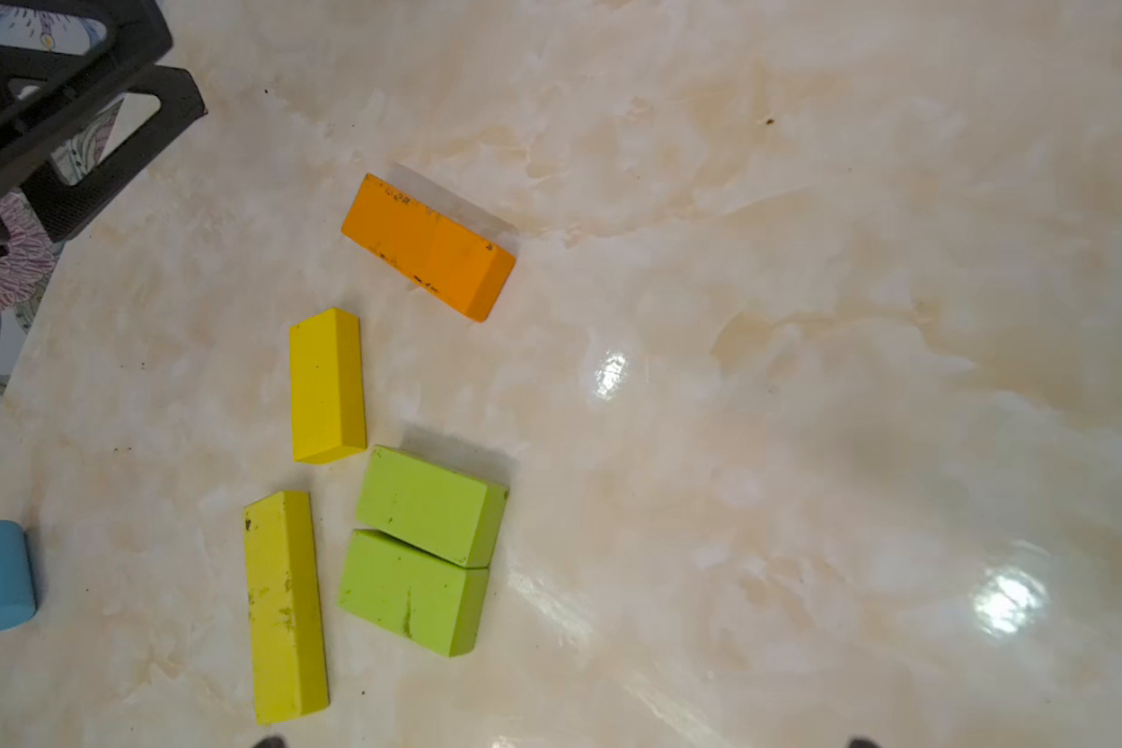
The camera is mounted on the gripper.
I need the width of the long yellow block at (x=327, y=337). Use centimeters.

approx. 3.3 cm

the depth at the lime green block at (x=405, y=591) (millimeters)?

approx. 229 mm

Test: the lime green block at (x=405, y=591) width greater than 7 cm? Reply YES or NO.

NO

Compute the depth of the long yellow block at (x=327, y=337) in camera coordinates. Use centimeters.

approx. 26.9 cm

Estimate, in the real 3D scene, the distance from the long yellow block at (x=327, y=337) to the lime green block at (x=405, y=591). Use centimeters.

approx. 11.4 cm

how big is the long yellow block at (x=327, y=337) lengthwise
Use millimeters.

approx. 64 mm

